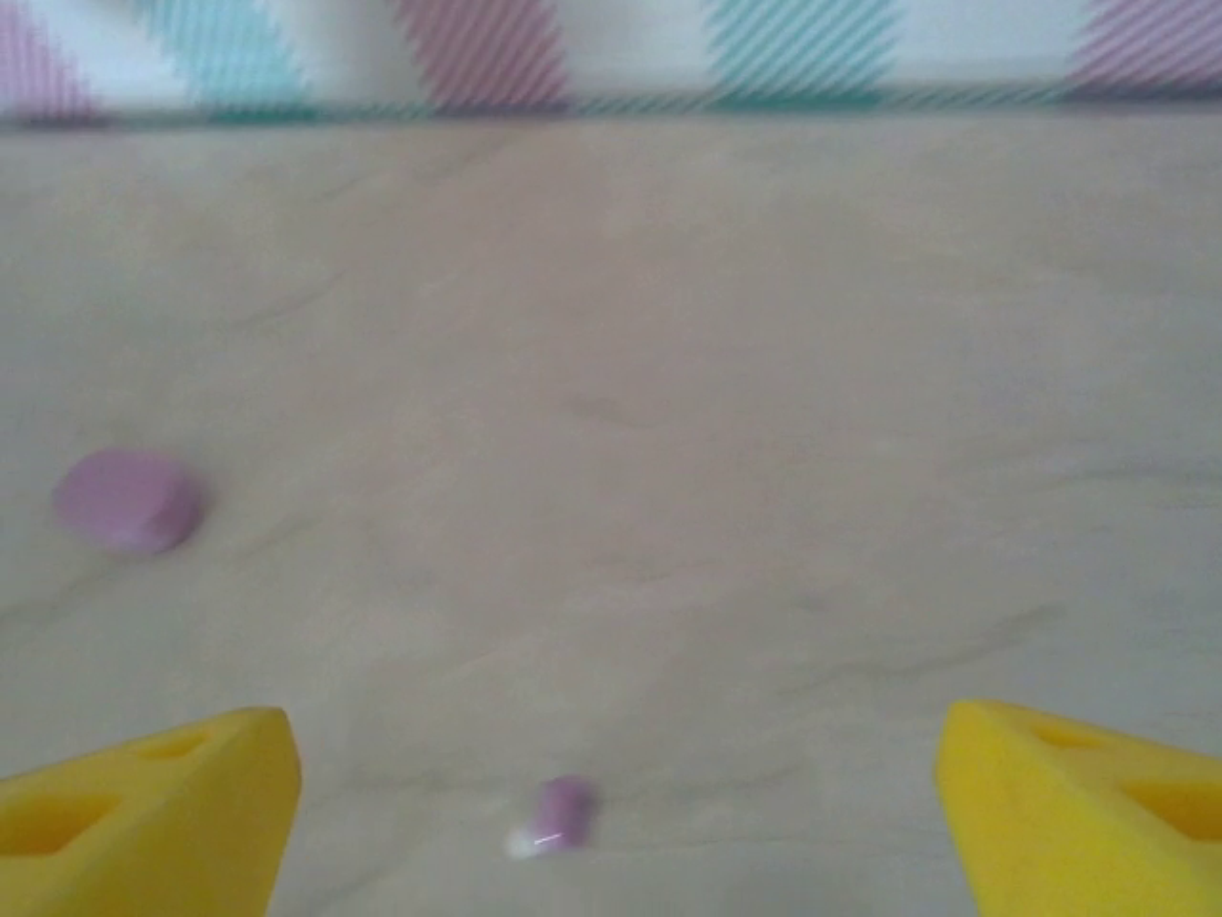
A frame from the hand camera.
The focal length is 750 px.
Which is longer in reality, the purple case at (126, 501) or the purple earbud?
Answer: the purple case
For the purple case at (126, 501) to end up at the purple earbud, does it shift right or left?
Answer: right
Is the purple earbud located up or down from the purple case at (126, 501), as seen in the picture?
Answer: down
